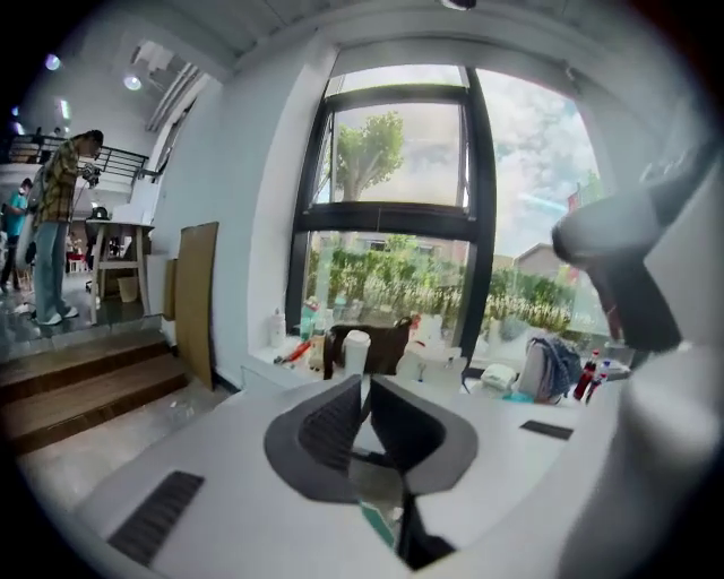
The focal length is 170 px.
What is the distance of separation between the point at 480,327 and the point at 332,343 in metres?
0.612

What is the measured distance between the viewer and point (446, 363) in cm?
49.7

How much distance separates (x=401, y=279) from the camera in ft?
3.104

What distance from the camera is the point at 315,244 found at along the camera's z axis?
1.013 meters

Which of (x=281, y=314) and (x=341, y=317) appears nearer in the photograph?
(x=281, y=314)

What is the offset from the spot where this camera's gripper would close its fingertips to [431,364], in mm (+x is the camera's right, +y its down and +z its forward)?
(216, 184, 397)

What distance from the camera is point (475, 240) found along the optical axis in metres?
0.628

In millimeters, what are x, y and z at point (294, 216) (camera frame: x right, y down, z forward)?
(-357, -399, 829)

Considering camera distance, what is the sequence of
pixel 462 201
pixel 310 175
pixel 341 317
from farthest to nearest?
pixel 341 317 → pixel 310 175 → pixel 462 201

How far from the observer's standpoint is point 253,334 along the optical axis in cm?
70.0

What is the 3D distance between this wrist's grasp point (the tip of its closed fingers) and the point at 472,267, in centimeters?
72.5

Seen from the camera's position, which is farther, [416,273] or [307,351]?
[416,273]

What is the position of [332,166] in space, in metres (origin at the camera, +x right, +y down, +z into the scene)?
(-0.185, -0.767, 0.903)

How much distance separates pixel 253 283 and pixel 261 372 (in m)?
0.407

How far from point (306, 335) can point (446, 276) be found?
2.536ft

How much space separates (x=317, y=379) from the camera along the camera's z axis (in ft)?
1.985

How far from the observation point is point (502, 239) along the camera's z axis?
651mm

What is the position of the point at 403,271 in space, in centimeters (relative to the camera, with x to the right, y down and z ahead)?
(22.9, -11.0, 93.2)

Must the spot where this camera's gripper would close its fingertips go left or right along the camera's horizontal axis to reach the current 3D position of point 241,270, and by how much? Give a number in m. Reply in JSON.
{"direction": "left", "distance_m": 0.537}

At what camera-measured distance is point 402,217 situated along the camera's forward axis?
0.718m

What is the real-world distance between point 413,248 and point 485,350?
73.3 centimetres

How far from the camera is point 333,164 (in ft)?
2.949

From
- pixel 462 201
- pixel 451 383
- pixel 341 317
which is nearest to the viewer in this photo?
pixel 451 383

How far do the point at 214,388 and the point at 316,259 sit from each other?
106.2cm

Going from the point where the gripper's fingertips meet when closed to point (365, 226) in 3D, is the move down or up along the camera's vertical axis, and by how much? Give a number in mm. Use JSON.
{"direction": "up", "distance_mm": 361}

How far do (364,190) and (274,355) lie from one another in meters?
0.956

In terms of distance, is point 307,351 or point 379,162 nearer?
point 307,351
